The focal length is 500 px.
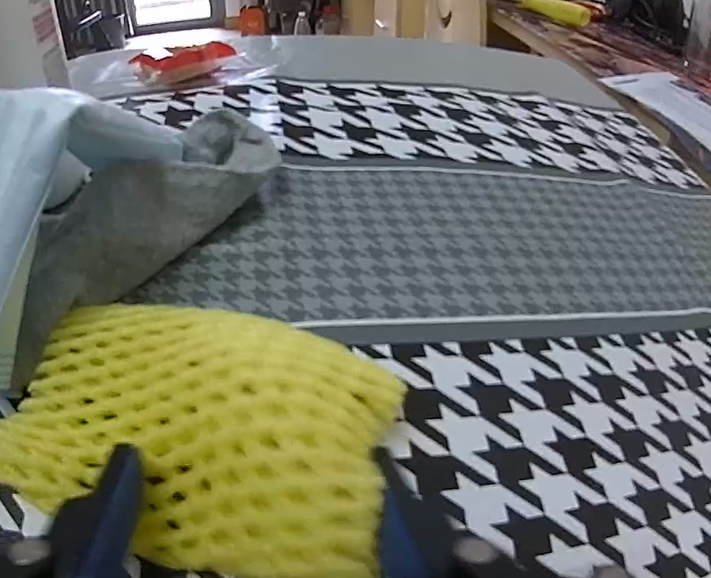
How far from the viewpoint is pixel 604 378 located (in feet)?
0.504

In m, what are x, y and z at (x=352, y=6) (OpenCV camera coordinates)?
(0.049, -1.355, 2.104)

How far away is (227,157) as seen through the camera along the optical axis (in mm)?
206

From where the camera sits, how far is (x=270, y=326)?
5.47 inches

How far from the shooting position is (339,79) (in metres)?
0.328

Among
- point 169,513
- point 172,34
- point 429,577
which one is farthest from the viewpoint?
point 172,34

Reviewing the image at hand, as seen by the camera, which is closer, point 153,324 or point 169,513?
point 169,513

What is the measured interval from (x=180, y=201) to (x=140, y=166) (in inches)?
0.78

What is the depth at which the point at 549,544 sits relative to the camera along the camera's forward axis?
0.110m

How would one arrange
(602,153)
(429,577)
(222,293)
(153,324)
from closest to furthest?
(429,577), (153,324), (222,293), (602,153)

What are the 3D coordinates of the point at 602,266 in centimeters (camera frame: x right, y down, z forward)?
(11.0, -1.2, 19.9)

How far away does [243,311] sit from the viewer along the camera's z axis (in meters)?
0.159

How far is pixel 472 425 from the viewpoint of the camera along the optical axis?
5.35 inches

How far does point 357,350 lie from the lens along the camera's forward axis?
0.498 feet

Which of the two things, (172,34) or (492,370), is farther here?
(172,34)

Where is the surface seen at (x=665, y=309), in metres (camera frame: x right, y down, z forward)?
(0.137, 0.006, 0.185)

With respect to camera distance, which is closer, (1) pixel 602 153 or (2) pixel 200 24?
(1) pixel 602 153

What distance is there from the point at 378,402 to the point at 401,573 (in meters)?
0.051

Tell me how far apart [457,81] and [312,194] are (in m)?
0.202

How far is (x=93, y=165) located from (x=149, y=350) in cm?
6.8

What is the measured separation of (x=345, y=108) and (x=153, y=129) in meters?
0.154

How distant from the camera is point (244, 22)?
8.851ft

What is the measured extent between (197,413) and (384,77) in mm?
296
